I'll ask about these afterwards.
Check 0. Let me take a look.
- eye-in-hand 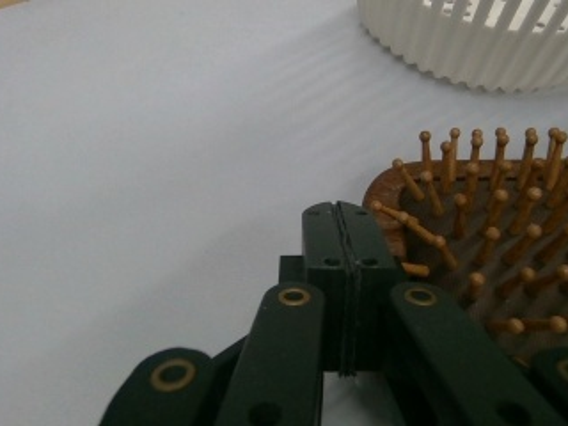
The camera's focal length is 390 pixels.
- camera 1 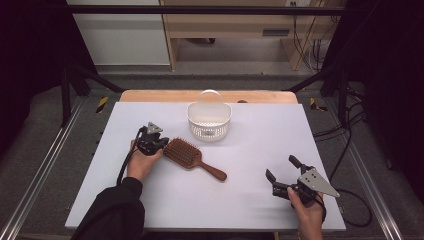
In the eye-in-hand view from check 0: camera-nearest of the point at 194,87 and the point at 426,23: The point at 426,23
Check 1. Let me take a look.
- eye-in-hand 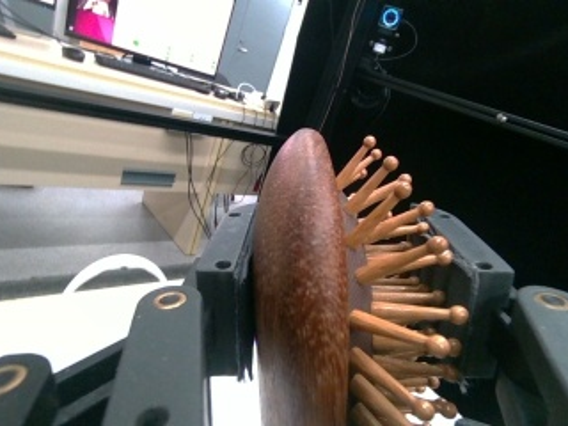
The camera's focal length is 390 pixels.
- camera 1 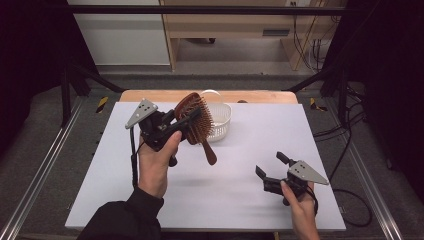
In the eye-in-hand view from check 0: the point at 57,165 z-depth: 153 mm
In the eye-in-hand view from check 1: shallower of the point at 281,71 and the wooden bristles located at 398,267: The wooden bristles located at 398,267
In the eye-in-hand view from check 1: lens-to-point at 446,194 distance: 1284 mm
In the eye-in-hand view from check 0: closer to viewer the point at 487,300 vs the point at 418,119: The point at 487,300
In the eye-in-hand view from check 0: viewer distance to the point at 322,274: 73 mm
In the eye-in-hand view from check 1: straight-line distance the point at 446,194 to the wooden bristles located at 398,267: 1305 mm
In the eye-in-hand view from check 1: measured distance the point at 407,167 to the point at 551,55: 539 mm
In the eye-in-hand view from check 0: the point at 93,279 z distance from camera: 128 mm
